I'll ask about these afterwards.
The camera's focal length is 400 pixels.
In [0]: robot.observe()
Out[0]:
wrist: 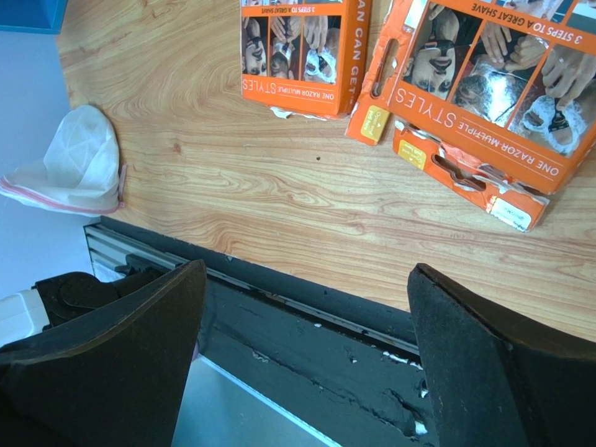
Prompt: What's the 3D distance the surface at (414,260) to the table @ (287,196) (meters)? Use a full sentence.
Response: The distance of the surface at (414,260) from the table @ (287,196) is about 0.126 m.

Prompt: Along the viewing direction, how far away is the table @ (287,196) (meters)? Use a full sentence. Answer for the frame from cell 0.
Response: Relative to the camera, the table @ (287,196) sits at a depth of 0.347 m.

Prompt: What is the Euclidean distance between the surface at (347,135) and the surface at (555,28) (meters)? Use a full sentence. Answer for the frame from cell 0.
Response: A straight line from the surface at (347,135) to the surface at (555,28) would be 0.131 m long.

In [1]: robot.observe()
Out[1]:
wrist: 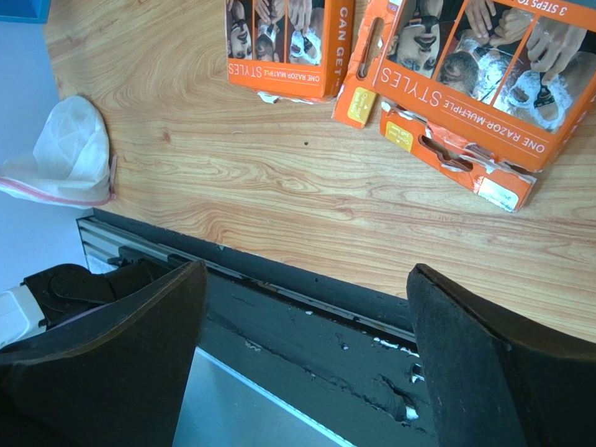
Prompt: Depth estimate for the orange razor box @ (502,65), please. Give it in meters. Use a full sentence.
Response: Measured from the camera, the orange razor box @ (502,65) is 0.176 m away.

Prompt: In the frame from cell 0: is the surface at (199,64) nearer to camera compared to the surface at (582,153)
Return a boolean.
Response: False

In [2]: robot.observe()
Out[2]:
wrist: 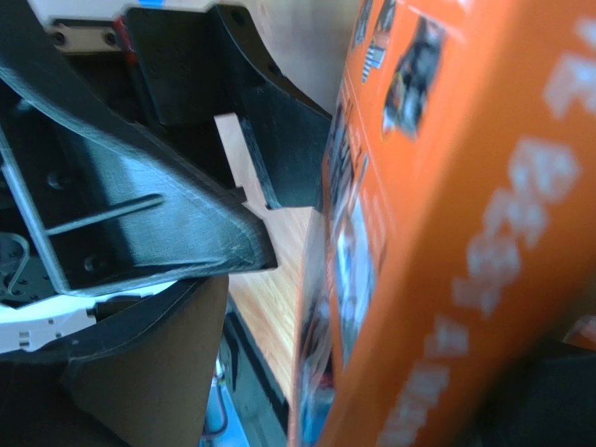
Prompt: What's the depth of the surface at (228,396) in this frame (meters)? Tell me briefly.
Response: The surface at (228,396) sits 0.519 m from the camera.

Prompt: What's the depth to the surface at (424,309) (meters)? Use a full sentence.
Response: The image puts the surface at (424,309) at a depth of 0.062 m.

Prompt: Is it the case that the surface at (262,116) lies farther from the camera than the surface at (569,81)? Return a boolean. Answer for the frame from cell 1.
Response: True

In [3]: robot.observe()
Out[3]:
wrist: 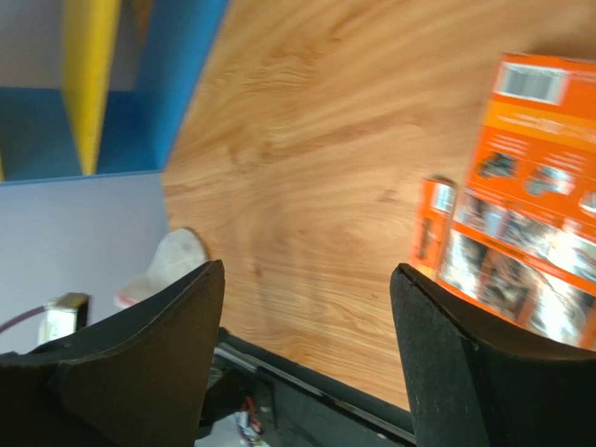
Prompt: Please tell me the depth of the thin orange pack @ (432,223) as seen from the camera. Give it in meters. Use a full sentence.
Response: The thin orange pack @ (432,223) is at a depth of 0.315 m.

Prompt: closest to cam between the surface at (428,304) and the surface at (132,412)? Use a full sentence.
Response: Between the surface at (428,304) and the surface at (132,412), the lens is nearest to the surface at (132,412).

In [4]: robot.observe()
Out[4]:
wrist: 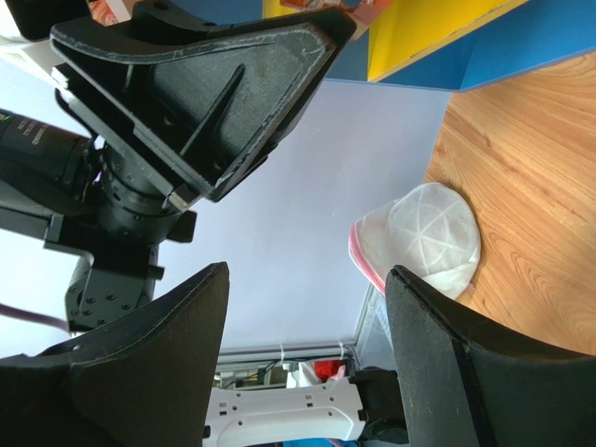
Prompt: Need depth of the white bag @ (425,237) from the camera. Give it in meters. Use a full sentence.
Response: The z-distance from the camera to the white bag @ (425,237) is 0.548 m.

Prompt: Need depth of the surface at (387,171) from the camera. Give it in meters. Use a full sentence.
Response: From the lens, the surface at (387,171) is about 0.684 m away.

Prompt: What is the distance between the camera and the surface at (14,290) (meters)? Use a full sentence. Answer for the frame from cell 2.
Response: The surface at (14,290) lies at roughly 0.247 m from the camera.

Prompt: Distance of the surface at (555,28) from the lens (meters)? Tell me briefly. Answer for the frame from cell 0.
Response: The depth of the surface at (555,28) is 0.163 m.

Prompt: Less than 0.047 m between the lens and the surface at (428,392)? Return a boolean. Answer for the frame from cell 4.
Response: False

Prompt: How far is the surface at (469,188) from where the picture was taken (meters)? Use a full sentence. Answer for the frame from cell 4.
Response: The distance from the camera to the surface at (469,188) is 0.529 m.

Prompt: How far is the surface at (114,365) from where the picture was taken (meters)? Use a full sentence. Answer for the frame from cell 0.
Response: From the lens, the surface at (114,365) is about 0.082 m away.

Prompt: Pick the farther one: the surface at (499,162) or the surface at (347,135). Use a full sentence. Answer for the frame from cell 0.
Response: Of the two, the surface at (499,162) and the surface at (347,135), the farther is the surface at (347,135).

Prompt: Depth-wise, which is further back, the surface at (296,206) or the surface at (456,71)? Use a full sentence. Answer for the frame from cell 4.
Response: Given the surface at (296,206) and the surface at (456,71), the farther one from the lens is the surface at (296,206).

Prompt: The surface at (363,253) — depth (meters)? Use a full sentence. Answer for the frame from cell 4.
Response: The image puts the surface at (363,253) at a depth of 0.561 m.

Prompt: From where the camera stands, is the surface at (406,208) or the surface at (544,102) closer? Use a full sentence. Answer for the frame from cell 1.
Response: Of the surface at (406,208) and the surface at (544,102), the one in front from the camera's view is the surface at (544,102).

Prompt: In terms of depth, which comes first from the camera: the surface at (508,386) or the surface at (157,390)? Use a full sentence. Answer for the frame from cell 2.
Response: Out of the surface at (508,386) and the surface at (157,390), closest to the camera is the surface at (508,386).

